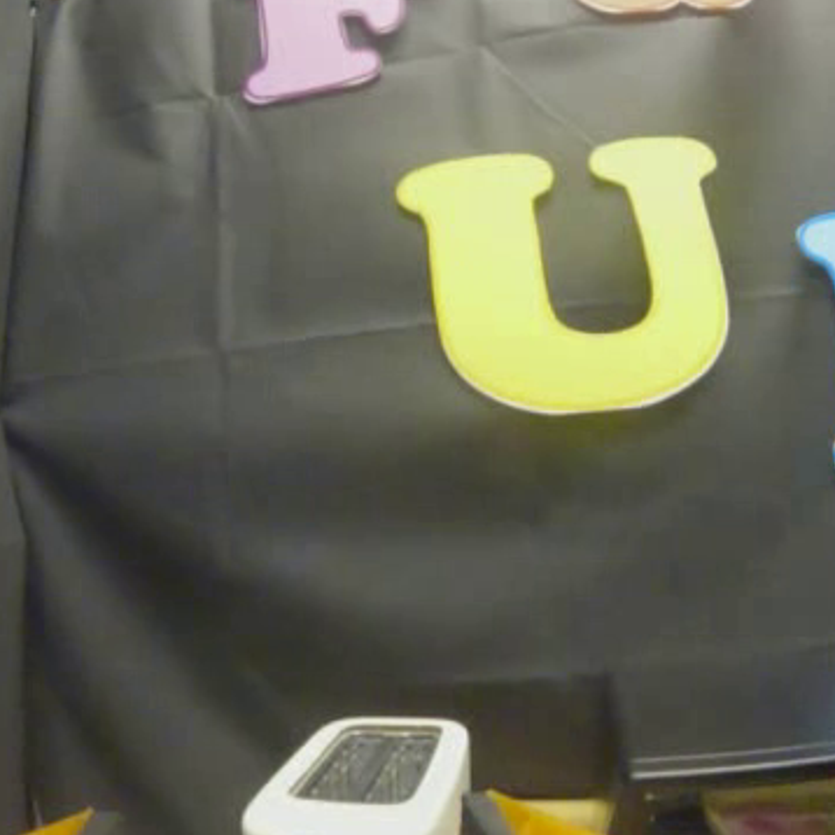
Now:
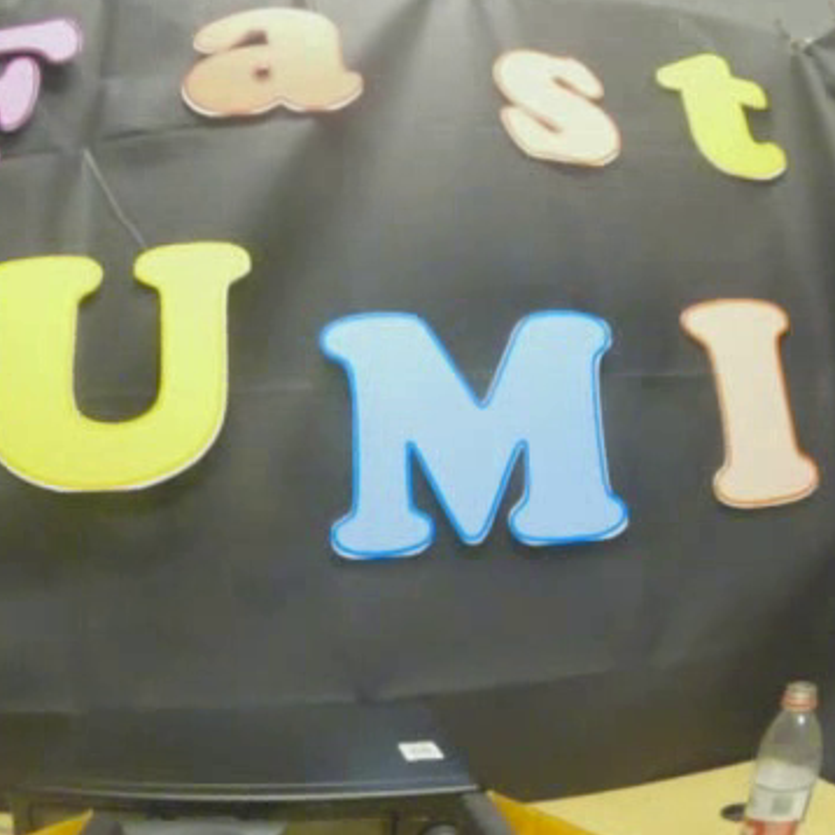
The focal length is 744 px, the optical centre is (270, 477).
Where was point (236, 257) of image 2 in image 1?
[699, 151]
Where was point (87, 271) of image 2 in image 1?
[535, 170]
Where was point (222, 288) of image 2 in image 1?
[693, 183]
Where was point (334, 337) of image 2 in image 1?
[811, 237]
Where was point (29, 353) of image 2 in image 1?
[487, 260]
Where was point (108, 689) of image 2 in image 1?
[615, 648]
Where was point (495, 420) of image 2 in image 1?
out of view
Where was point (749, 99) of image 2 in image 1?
out of view
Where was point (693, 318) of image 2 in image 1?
out of view
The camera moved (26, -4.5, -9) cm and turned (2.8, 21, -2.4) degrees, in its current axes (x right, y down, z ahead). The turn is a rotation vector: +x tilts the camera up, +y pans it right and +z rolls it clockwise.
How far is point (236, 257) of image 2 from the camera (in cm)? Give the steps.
Same point in image 1: (699, 151)
Lens distortion: too large to triangulate
Estimated depth ≈ 90.3 cm
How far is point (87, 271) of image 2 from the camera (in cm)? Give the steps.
Same point in image 1: (535, 170)
Lens distortion: too large to triangulate
Estimated depth ≈ 90.6 cm
